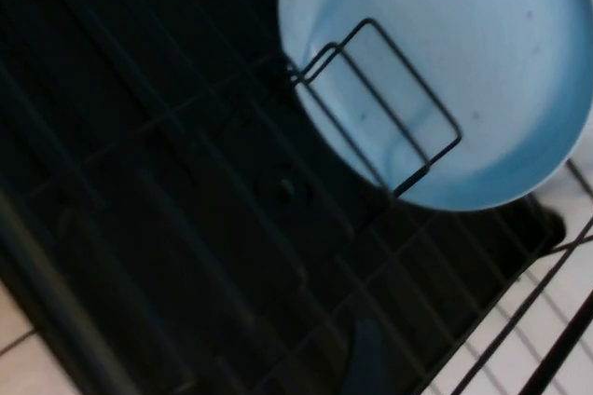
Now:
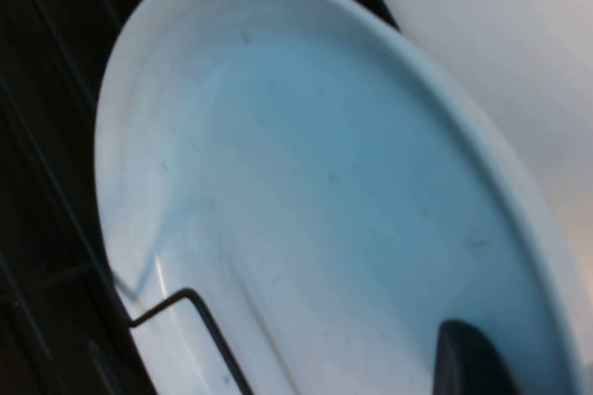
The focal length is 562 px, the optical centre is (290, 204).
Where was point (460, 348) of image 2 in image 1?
on the gripper
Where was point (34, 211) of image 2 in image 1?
[197, 39]
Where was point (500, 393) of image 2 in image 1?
on the gripper
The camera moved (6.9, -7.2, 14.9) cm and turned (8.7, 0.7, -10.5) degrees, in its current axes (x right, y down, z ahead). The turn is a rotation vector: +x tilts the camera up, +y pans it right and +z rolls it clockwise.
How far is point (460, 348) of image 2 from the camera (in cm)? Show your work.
Match in image 1: it moves with the camera, so can't triangulate
Depth ≈ 9.9 cm
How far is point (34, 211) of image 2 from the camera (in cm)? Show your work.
Match in image 1: (197, 39)
Lens distortion: small
Without the rotation = (197, 39) rotated by (-8.7, -0.7, 10.5) degrees = (216, 114)
Shift in x = 216 - 34 = 182 px
Pixels from centre = 216 - 290 = -74 px
Depth = (focal length × move right - pixels from centre × move ahead) / shift = (562 × 6.9 - (-74) × 14.9) / 182 = (3877.8 - (-1102.6)) / 182 = 4980.4 / 182 = 27.4 cm
